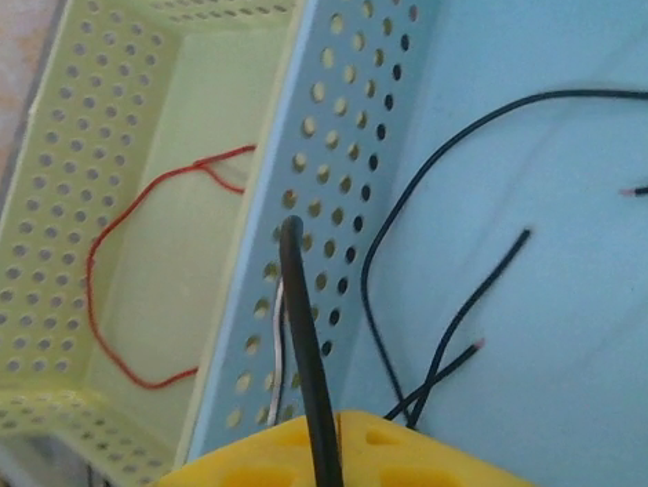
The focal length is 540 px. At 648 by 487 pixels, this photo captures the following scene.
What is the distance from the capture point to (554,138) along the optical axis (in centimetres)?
22.3

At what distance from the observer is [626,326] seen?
0.195 m

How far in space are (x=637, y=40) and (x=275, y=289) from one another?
0.176m

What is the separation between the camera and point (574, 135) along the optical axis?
0.218 m

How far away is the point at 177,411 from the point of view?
0.331m

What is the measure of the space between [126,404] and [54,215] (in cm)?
13.3

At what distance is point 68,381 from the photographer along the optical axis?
38.2 cm

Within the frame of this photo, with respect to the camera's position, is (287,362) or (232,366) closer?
(232,366)

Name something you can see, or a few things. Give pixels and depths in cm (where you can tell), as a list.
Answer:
- black cable (306,335)
- blue basket (352,113): 23.5 cm

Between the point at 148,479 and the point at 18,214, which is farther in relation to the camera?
the point at 18,214

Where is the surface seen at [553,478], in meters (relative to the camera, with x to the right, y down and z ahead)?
(0.087, 0.089, 0.202)

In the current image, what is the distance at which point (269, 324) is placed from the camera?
8.64 inches

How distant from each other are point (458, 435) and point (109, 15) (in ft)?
1.082

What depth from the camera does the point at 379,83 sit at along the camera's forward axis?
245mm

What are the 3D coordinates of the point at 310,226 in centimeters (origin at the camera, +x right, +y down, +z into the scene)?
(-0.5, -0.7, 22.7)

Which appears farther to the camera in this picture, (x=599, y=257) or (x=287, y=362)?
(x=287, y=362)

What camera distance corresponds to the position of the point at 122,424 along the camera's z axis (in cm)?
34.7

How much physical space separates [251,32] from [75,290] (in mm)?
211
